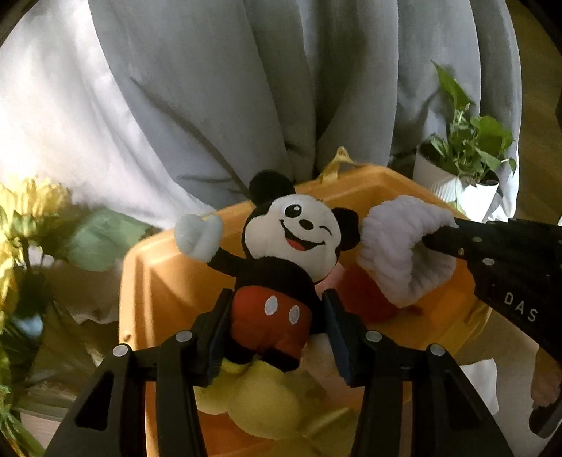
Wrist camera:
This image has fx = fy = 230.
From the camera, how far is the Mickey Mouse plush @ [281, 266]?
Depth: 109 millimeters.
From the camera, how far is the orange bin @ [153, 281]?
Depth: 162 millimeters.
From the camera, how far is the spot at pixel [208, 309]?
Depth: 231 millimeters.
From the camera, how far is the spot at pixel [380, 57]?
Depth: 170 millimeters.
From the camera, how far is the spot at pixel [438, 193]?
Depth: 233 millimeters.
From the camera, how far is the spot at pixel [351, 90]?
Depth: 206 millimeters.
